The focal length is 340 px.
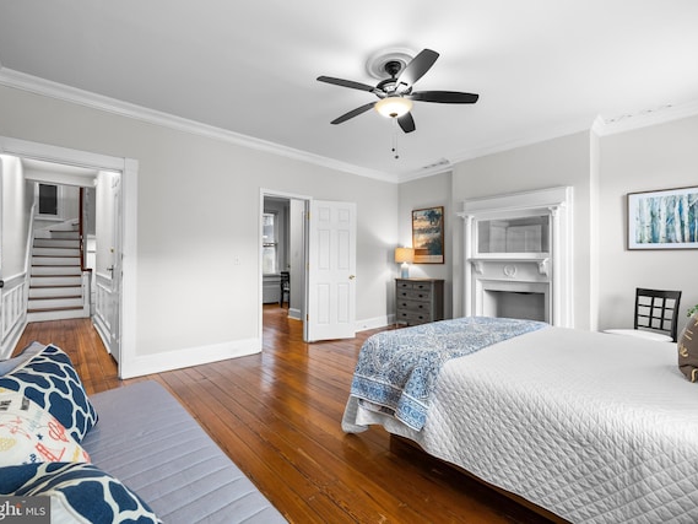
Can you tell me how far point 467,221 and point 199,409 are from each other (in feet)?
12.4

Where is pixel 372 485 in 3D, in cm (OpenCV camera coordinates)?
(13, 117, 179)

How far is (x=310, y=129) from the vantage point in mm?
3943

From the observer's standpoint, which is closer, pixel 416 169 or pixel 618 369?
pixel 618 369

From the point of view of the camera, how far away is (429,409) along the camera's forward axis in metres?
1.73

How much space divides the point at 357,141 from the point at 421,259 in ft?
7.80

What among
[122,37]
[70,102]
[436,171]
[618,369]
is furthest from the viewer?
[436,171]

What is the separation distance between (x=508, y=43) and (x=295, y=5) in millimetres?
1478

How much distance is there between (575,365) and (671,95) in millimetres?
3042

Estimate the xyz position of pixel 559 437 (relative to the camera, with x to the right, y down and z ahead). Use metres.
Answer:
(0.83, 0.69, 1.32)

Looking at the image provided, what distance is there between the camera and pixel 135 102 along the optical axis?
3.32m

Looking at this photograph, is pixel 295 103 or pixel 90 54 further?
pixel 295 103

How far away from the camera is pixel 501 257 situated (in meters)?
4.25

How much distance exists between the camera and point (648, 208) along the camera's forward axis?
11.3ft

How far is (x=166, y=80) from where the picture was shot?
291 centimetres

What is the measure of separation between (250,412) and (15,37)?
3.10 metres

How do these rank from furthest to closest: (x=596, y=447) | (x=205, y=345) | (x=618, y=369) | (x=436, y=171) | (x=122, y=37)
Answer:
(x=436, y=171) → (x=205, y=345) → (x=122, y=37) → (x=618, y=369) → (x=596, y=447)

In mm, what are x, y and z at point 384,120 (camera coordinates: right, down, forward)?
(390, -1525, 3675)

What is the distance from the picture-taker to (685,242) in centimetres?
323

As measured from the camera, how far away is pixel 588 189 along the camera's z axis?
3611 millimetres

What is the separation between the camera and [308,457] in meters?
2.04

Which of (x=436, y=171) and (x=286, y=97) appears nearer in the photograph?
(x=286, y=97)

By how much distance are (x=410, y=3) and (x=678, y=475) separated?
2.51 metres
